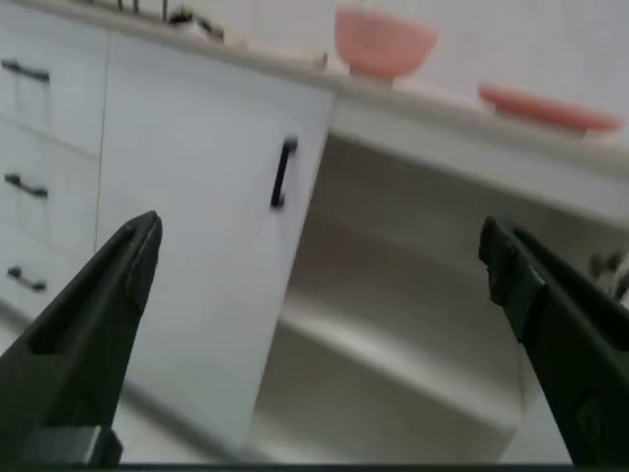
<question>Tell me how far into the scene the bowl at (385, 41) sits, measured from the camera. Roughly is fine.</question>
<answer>About 547 millimeters</answer>
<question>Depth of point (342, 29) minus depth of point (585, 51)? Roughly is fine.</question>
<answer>About -348 millimeters</answer>
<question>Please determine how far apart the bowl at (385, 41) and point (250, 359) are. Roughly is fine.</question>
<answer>About 521 millimeters</answer>
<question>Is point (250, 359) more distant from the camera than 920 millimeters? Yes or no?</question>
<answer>No</answer>
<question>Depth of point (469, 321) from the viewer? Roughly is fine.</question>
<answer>About 783 millimeters</answer>
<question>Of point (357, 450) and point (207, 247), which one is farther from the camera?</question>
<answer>Point (357, 450)</answer>
